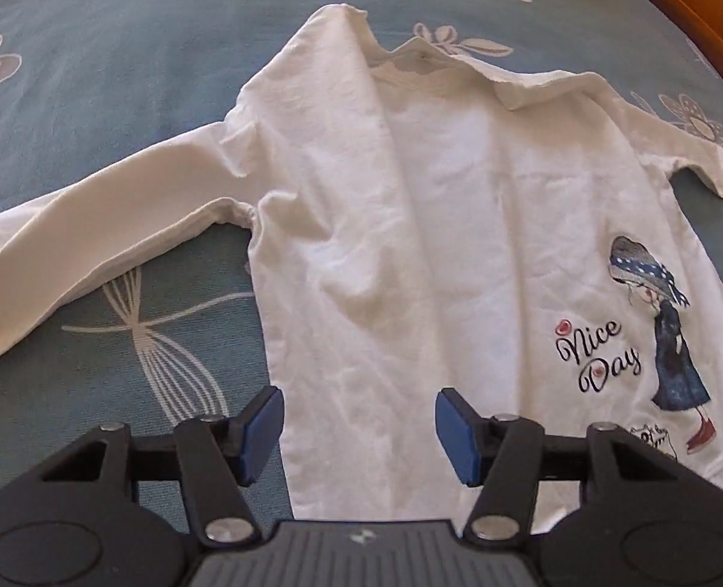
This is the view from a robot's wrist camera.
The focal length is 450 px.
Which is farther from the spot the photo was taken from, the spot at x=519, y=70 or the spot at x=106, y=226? Probably the spot at x=519, y=70.
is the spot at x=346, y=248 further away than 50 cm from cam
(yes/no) no
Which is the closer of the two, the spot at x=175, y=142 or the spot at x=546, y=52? Closer: the spot at x=175, y=142
